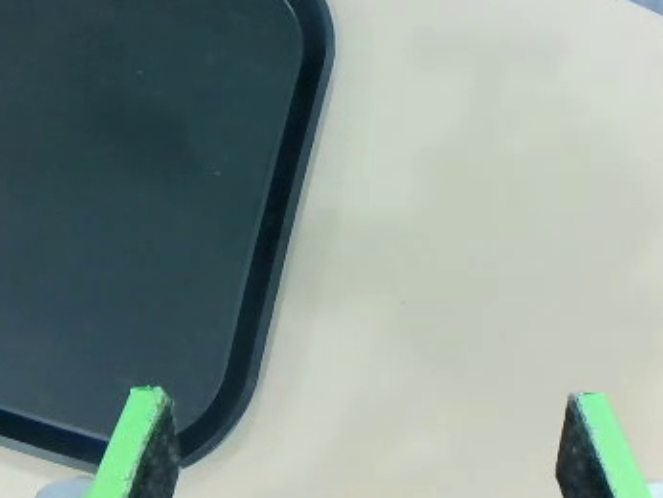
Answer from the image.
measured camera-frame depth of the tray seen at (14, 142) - 30.6 cm
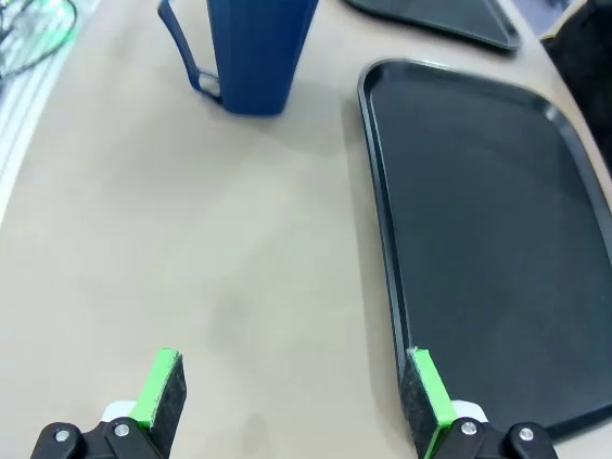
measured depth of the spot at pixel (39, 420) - 17.8 cm
